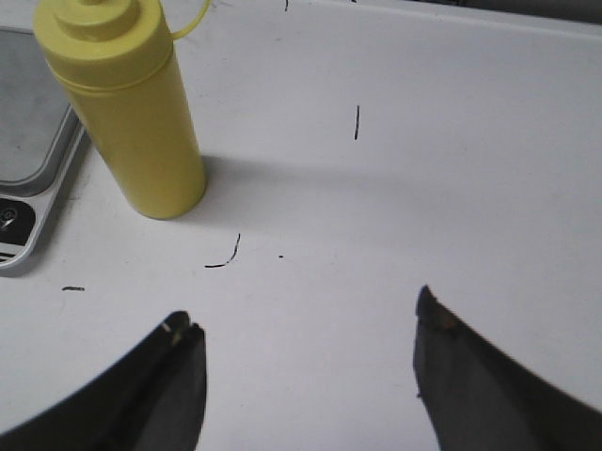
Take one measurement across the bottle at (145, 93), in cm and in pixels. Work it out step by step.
True size: about 6.1 cm
Edge pixels: (80, 119), (181, 79)
Apparent size = sqrt((181 - 80)^2 + (119 - 79)^2) = 109 px
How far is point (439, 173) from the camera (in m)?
0.40
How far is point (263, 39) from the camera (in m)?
0.46
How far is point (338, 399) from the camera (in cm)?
30.9
